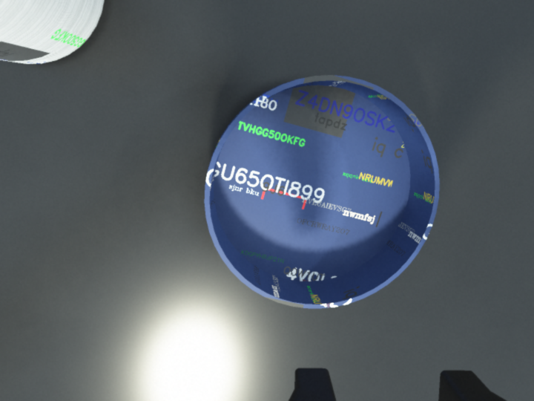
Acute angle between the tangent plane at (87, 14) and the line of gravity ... 0°
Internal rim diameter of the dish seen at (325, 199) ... 0.08 metres
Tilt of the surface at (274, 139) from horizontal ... 0°
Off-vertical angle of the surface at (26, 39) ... 0°
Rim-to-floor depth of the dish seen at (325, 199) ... 0.02 metres
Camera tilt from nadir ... 16°
